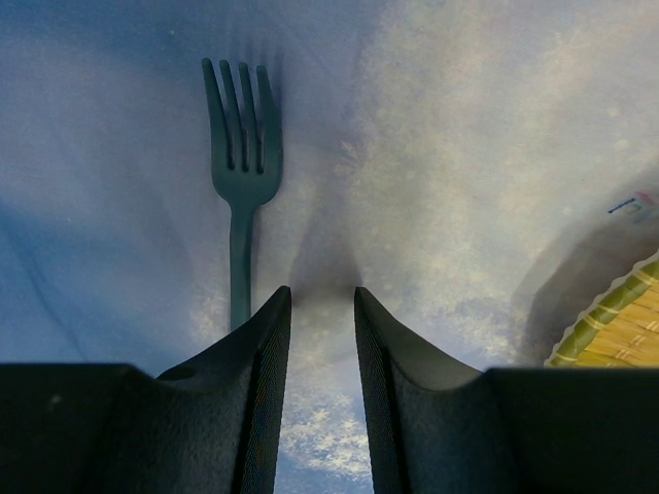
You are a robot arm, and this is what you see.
please estimate depth for the spot at 155,134
Measure in cm.
Answer:
About 12.7 cm
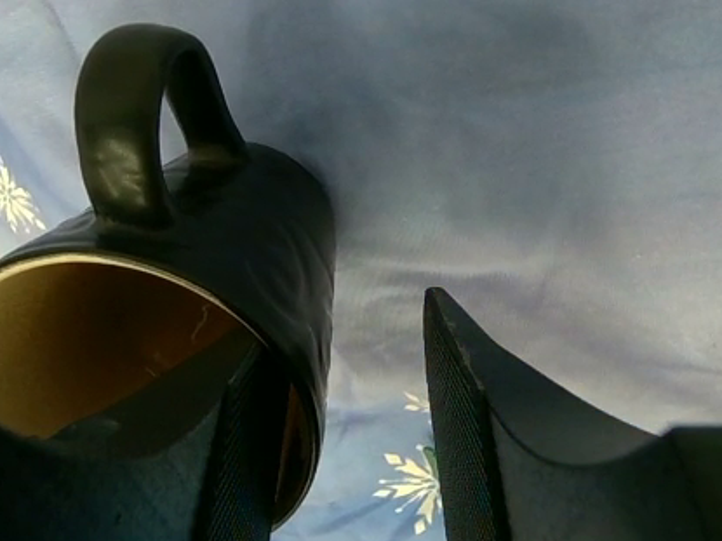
please estimate depth for the spot at 253,14
Measure in cm.
Answer:
About 14.9 cm
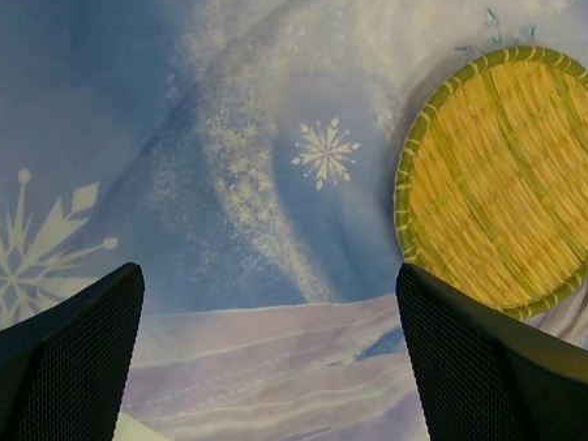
please estimate depth for the spot at 114,153
Measure in cm.
Answer:
About 26.9 cm
